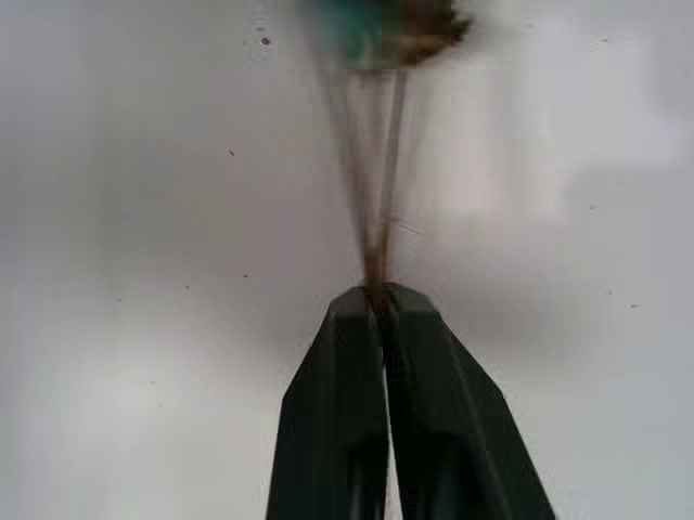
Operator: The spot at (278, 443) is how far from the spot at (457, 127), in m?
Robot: roughly 0.075 m
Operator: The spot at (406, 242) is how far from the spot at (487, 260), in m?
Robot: roughly 0.021 m
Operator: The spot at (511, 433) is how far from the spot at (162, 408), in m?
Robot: roughly 0.094 m
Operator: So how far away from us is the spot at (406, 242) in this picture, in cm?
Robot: Around 10.2 cm.
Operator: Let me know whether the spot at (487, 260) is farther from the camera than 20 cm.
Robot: No.
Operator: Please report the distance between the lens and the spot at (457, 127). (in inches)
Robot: Looks like 3.8 in.
